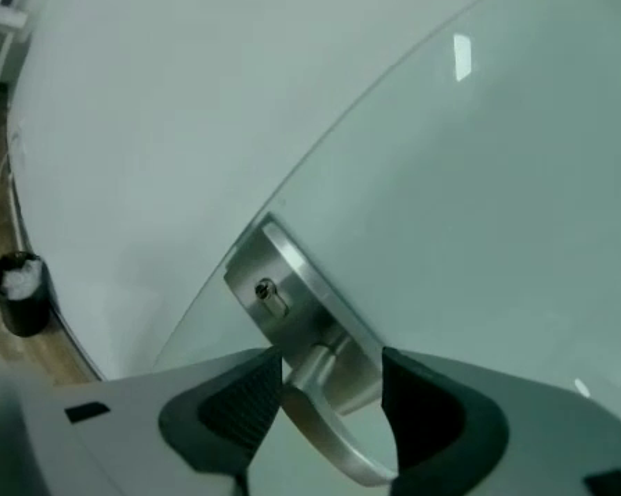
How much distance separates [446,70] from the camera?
0.434 feet

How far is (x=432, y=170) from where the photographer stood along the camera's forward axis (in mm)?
149

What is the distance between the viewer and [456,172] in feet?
0.47

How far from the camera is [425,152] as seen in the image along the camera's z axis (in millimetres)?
149

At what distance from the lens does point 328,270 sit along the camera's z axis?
19.1 cm
